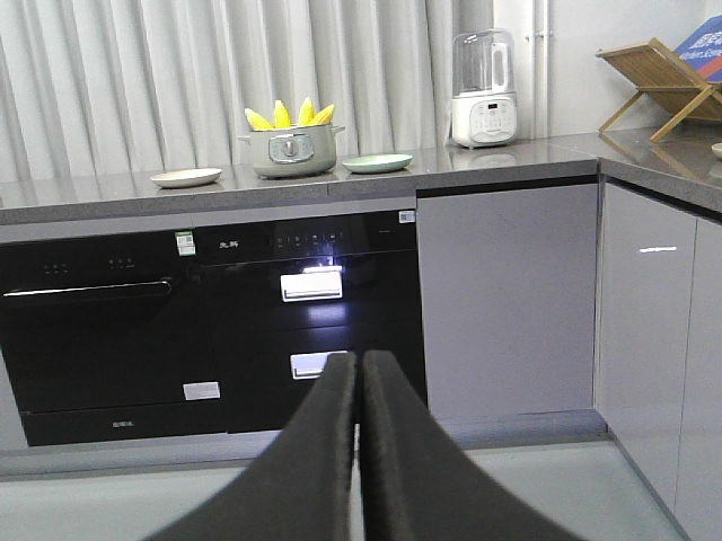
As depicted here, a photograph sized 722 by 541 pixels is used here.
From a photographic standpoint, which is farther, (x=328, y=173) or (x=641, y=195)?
(x=328, y=173)

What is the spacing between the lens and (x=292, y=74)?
1.957 meters

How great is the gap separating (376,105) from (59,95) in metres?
1.100

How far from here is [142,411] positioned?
1.616 metres

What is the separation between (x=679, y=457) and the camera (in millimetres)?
1125

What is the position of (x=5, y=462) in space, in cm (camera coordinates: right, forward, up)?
(-106.2, 167.2, -62.3)

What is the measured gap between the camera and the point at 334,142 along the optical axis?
1588 millimetres

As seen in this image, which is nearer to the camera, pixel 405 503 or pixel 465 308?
pixel 405 503

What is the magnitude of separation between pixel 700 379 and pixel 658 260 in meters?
0.245

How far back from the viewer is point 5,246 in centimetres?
147.5

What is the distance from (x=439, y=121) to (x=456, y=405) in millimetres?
996

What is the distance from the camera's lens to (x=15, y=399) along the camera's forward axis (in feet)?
5.250

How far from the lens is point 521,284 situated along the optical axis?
1.501 meters

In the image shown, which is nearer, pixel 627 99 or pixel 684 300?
pixel 684 300

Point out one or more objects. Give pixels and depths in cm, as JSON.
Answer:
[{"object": "green plate", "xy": [378, 163], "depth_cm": 147.3}, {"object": "corn", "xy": [283, 115], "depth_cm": 165.6}, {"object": "grey counter", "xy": [508, 158], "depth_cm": 155.5}, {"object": "lidless pot", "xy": [295, 150], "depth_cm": 148.1}, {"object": "white plate", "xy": [186, 176], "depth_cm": 162.8}, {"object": "blender", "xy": [484, 91], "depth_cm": 180.5}]

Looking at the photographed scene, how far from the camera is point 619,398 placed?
141.6 centimetres

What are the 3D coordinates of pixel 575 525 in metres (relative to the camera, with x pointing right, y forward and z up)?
(0.502, 1.327, -0.641)

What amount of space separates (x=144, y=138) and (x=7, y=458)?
3.674ft
